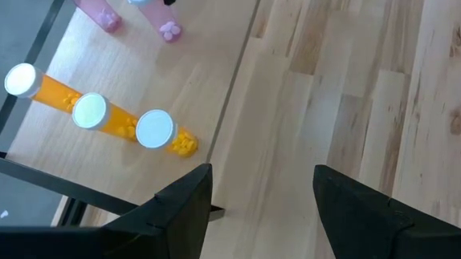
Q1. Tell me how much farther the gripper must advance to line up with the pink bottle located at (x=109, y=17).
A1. The pink bottle located at (x=109, y=17) is 7.3 inches ahead.

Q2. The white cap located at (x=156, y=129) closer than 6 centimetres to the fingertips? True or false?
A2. false

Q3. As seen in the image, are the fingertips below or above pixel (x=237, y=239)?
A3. In the image, the fingertips are above pixel (x=237, y=239).

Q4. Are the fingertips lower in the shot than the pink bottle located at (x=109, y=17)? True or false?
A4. True.

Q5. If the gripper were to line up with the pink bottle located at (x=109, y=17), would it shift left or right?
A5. My answer: left.

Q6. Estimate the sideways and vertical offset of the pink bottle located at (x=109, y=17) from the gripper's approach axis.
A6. In the end effector's frame, pointing the fingers straight at the pink bottle located at (x=109, y=17) calls for a shift of 5.8 inches left and 3.0 inches up.

